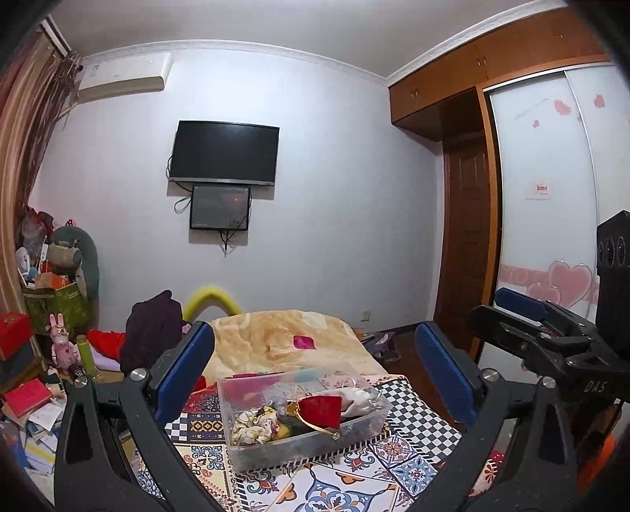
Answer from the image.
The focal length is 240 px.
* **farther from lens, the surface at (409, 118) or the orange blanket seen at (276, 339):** The surface at (409, 118).
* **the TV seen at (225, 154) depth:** 1.44 m.
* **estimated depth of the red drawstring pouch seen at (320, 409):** 0.30 m.
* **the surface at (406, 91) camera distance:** 1.73 m.
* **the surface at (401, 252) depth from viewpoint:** 2.16 m.
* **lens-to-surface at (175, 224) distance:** 1.43 m.
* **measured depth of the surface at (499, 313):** 0.10 m.
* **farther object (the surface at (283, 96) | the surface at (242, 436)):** The surface at (283, 96).
